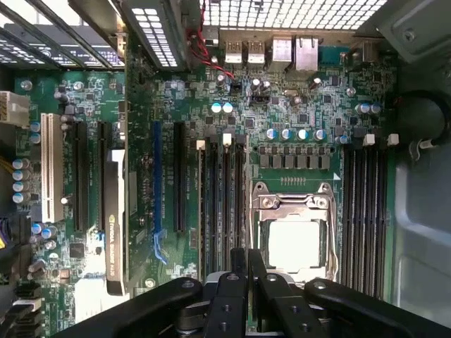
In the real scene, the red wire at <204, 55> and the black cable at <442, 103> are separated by 17.4 centimeters, point to point.
